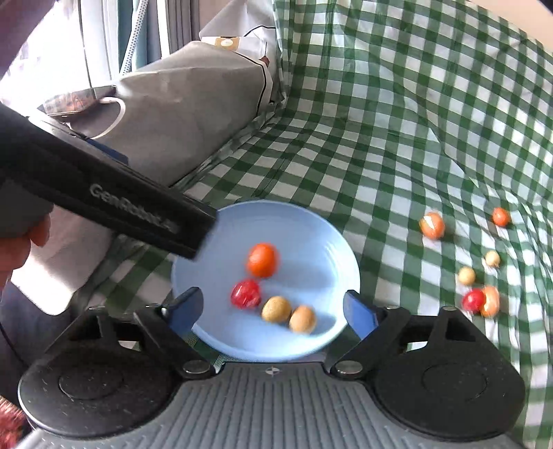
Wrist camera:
(1) Please tell me the depth of the spot at x=277, y=150 as seen from the camera.
Solution: approximately 46.1 cm
(2) Depth ordering question: the spot at x=450, y=279 in front of the spot at x=364, y=147 relative to the camera? (yes/no)
Solution: yes
(3) Let me know whether the spot at x=219, y=335 is farther from the camera than 30 cm. (yes/no)
Solution: no
(4) In this picture, how far from the camera is the spot at x=170, y=260?
Solution: approximately 28.4 cm
